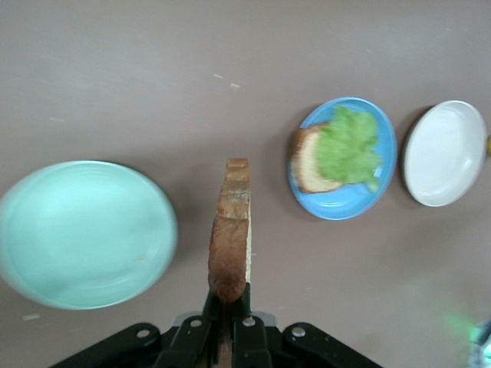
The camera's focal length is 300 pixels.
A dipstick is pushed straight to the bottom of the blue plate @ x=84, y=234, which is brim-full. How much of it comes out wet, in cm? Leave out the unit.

1.3

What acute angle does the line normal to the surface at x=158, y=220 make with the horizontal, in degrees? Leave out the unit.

74

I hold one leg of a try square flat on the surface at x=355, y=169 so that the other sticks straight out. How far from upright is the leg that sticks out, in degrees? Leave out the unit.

8

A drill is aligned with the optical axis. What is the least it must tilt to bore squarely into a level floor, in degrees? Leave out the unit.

23

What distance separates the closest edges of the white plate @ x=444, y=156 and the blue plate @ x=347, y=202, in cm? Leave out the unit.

2.1

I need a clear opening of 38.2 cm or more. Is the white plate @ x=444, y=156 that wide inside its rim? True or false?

false

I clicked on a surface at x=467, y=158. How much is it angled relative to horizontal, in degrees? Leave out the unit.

14

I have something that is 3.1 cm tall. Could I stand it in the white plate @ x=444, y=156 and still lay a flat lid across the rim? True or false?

false

